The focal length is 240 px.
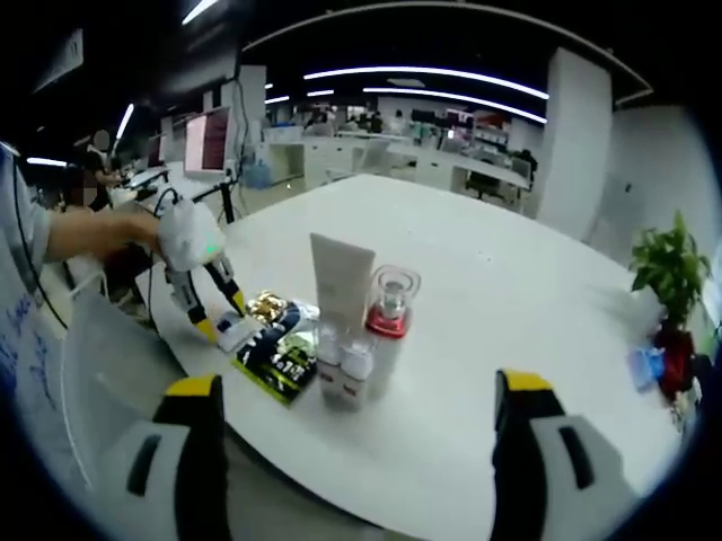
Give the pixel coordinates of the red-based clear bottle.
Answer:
[389,306]

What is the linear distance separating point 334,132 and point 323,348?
17.701 feet

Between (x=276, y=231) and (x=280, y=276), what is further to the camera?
(x=276, y=231)

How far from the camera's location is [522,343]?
12.55 inches

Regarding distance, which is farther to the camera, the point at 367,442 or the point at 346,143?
the point at 346,143

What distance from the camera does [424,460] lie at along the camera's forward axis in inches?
7.38

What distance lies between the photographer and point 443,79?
362.8 centimetres

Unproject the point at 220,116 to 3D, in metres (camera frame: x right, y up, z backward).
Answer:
(-0.425, 0.472, -0.525)

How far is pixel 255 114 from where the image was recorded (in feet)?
11.740

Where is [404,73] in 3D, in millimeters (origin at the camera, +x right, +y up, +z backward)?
(1012, 4327, -3836)

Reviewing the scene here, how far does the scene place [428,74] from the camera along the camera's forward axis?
3.690m

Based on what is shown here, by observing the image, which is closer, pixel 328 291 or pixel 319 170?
pixel 328 291

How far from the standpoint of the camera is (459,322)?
36.3 centimetres

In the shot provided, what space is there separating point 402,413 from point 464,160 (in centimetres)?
302.6

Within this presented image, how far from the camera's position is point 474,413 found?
9.10 inches

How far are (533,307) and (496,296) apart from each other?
0.091 metres

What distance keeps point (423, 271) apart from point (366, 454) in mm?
370

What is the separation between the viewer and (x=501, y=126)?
3632 mm
